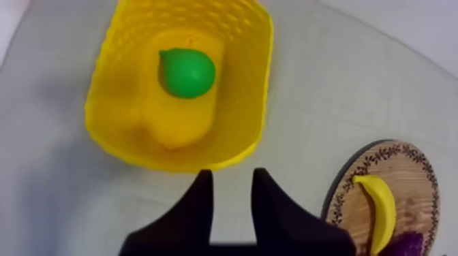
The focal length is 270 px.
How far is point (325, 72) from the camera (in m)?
0.431
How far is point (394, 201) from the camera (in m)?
0.411
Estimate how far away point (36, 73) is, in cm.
34.9
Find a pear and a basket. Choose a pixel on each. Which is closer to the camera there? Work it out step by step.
Pear: at (187, 72), depth ≈ 34.6 cm
Basket: at (109, 109), depth ≈ 29.1 cm
Depths: 29.1 < 34.6
Closer to the camera: basket
